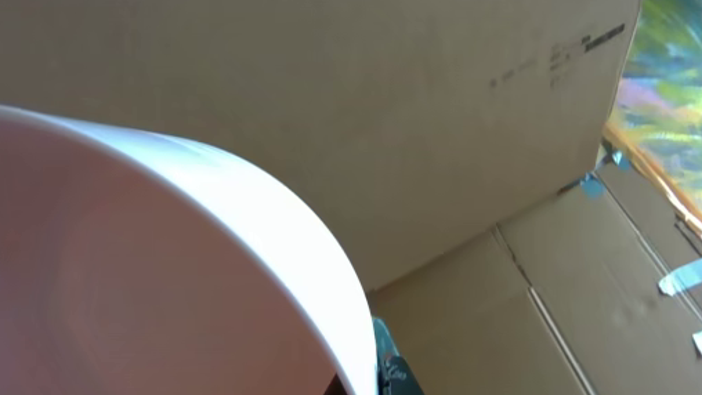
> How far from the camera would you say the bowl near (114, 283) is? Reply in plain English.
That's 4.8 inches.
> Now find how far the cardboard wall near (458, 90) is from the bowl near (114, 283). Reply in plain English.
It comes to 24.0 inches.
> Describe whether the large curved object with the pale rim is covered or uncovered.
It is uncovered, with its pinkish inner surface exposed.
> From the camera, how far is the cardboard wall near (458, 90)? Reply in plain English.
Its depth is about 26.0 inches.
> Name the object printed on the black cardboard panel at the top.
The cardboard is brown, not black.
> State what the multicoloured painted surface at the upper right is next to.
It is next to the brown cardboard panels.
